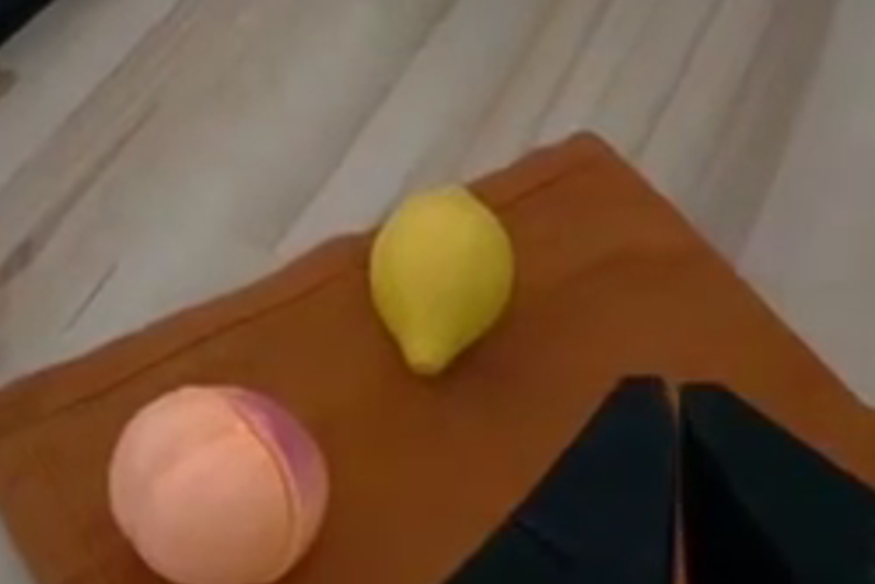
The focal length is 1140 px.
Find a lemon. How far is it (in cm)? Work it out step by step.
Location: (439, 243)
Edge pixels: (389, 217), (487, 332)
Apparent size = √((487 - 389)² + (332 - 217)²) = 151 px
True size ≈ 4.6 cm
Distance from the camera = focal length × true size / apparent size = 1140 × 4.6 / 151 = 34.7 cm
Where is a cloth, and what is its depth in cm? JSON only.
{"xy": [631, 305], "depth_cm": 37.4}
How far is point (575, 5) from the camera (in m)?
0.47
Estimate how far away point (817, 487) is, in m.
0.08
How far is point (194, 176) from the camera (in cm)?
38.3
